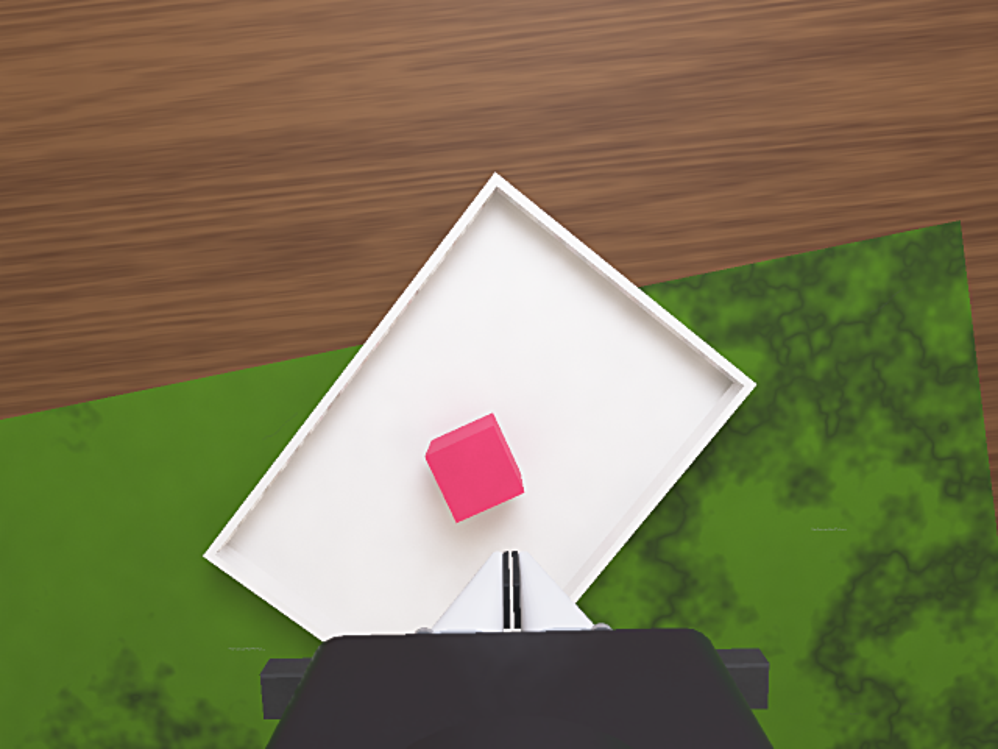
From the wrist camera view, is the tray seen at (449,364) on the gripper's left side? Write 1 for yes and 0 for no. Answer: 1
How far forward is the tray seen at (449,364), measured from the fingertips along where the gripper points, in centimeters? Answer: Around 12.5 cm to go.
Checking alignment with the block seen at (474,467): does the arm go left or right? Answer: Left, no doubt.
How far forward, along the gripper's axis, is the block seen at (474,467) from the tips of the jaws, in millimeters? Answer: That'd be 92 mm.
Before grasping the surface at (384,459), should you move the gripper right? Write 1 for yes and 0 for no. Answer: 0
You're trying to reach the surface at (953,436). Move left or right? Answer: From what I can see, right.
